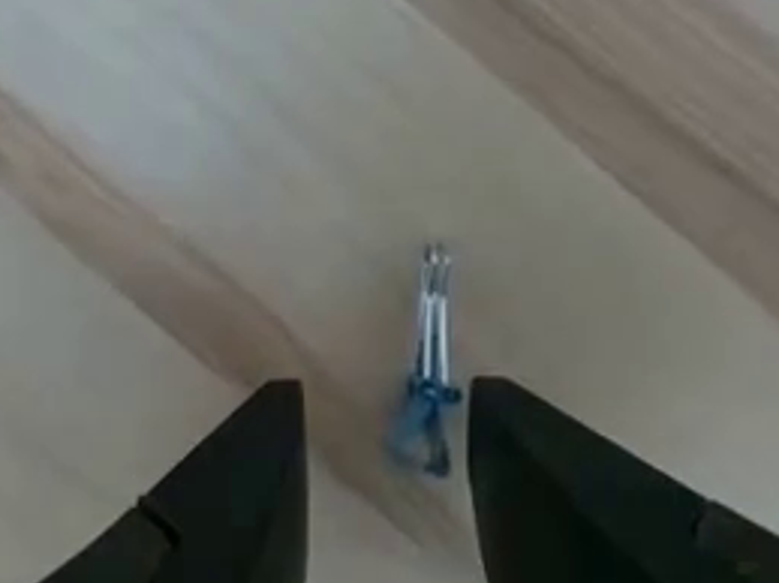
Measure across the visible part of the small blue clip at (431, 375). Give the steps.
Actual span ≈ 2.4 cm
Opposite edges: (417, 463), (451, 262)
Apparent span = √((451 - 417)² + (463 - 262)²) = 204 px
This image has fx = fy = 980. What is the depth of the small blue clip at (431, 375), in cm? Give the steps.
Distance from the camera = focal length × actual span / apparent span = 980 × 2.4 / 204 = 11.5 cm
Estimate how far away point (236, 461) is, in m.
0.08
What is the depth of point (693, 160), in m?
0.11
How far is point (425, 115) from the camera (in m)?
0.11
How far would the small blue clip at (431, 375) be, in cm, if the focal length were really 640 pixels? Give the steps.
Distance from the camera = focal length × actual span / apparent span = 640 × 2.4 / 204 = 7.5 cm
